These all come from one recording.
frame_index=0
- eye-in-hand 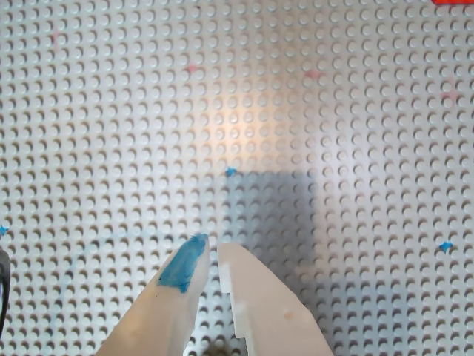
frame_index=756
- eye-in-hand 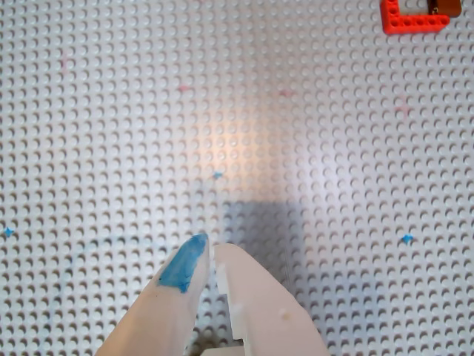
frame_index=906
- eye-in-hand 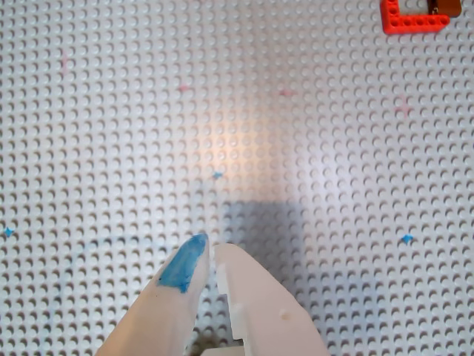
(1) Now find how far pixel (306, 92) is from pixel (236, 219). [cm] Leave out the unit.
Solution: 13.2
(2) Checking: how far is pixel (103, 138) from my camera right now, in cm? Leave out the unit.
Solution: 23.8
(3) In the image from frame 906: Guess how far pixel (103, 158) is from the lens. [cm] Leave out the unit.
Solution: 23.8
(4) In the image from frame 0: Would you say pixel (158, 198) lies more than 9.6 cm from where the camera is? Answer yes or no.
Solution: yes
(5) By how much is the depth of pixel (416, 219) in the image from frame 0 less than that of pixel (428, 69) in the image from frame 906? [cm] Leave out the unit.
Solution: 4.0
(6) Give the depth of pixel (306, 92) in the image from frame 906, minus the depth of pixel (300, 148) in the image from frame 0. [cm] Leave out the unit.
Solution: 3.6
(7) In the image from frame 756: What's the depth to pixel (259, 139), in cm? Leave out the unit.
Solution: 23.4
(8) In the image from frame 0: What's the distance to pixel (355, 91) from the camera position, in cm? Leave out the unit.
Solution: 19.6
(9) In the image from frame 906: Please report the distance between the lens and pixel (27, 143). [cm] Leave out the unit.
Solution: 23.8
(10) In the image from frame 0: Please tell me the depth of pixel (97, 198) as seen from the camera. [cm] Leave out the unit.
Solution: 22.1
